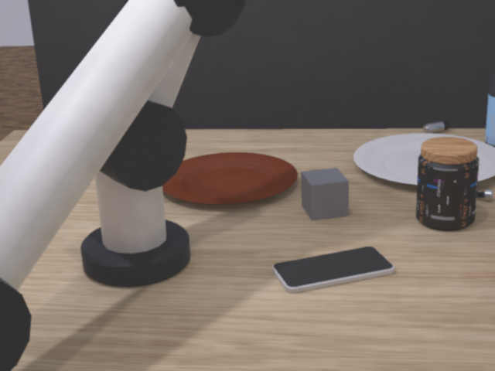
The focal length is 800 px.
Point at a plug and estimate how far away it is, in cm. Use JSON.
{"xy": [435, 127], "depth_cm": 150.6}
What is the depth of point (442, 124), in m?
1.51
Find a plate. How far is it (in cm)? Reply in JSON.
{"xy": [230, 178], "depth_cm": 133.9}
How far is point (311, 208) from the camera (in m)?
1.17
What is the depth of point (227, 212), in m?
1.22
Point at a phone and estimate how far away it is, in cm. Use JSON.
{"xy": [332, 269], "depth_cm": 102.3}
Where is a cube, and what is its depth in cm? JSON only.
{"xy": [325, 193], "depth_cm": 116.8}
